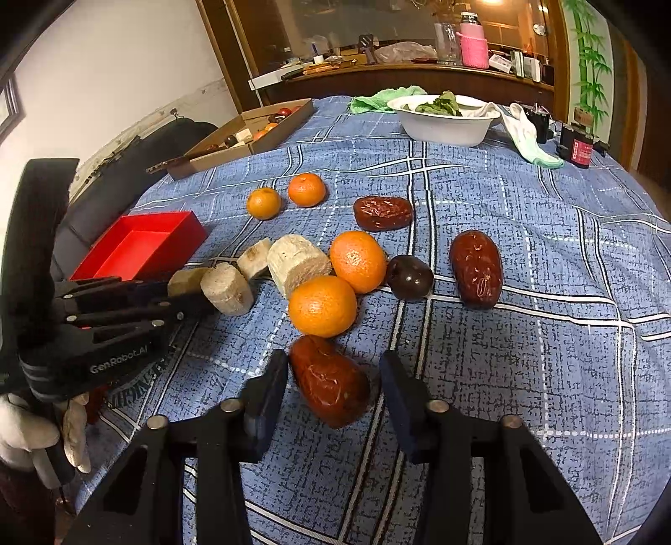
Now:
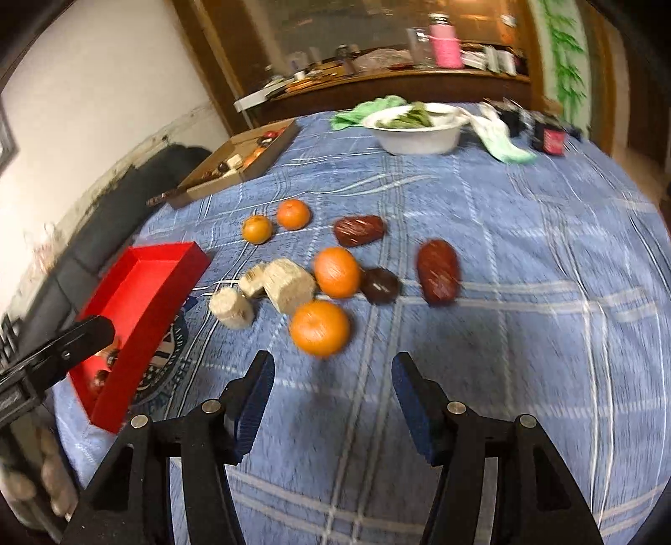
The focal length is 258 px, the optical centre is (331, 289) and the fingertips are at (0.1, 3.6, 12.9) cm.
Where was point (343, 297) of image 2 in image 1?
[365, 288]
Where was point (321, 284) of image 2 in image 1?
[337, 269]
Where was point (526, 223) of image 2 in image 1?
[562, 230]
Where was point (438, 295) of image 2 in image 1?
[480, 295]
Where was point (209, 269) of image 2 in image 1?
[205, 244]
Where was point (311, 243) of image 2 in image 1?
[326, 223]
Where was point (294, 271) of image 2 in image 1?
[308, 250]
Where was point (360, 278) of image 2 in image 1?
[386, 268]
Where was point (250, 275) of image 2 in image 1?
[252, 253]
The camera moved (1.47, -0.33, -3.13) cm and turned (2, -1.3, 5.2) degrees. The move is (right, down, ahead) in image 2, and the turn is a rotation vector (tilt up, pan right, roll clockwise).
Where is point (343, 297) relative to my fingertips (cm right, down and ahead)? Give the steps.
In image 1: (365, 288)
Lens distortion: small
Corrected for the turn = (365, 288) rotated by (-2, 1.3, -5.2) degrees = (371, 294)
Shift in x = 371 - 343 = 28 px
Pixels from centre = 371 - 331 = 40 px
Depth = (focal length * move right - pixels from centre * move ahead) / shift = (258 * 1.47 - 40 * (-3.13)) / 28 = (379.26 - (-125.2)) / 28 = 504.46 / 28 = 18.0 cm
Right of the camera = (x - centre x) * depth / focal length = (343 - 331) * 18.0 / 258 = 0.8 cm
Down from the camera = (y - centre y) * depth / focal length = (297 - 289) * 18.0 / 258 = 0.6 cm
From the fingertips = (right, down, depth) - fingertips = (0.8, 0.6, 18.0) - (0.1, 3.6, 12.9) = (0.7, -3.0, 5.1) cm
Is that point where the fingertips would close? no
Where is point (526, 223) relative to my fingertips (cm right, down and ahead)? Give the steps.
In image 1: (562, 230)
Lens distortion: too large to triangulate
Depth: about 17.1 cm
Right of the camera: about 17.0 cm
Down from the camera: about -5.7 cm
From the fingertips = (right, down, depth) - fingertips = (17.0, -5.7, 17.1) - (0.1, 3.6, 12.9) = (16.9, -9.3, 4.2) cm
Is that point where the fingertips would close? no
